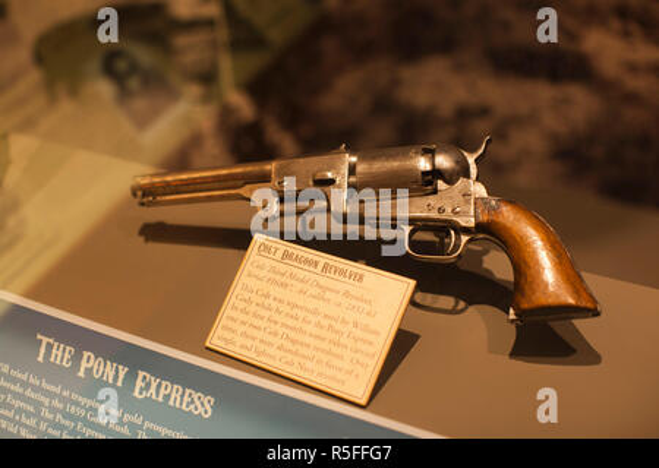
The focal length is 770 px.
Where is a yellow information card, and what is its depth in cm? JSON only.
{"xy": [311, 318], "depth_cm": 60.2}
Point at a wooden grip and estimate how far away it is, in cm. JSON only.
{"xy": [535, 263], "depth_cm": 57.7}
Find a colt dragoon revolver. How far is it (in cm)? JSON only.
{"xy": [426, 212], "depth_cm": 61.3}
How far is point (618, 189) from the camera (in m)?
0.818
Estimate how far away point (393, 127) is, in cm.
90.9
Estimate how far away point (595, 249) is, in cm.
67.6
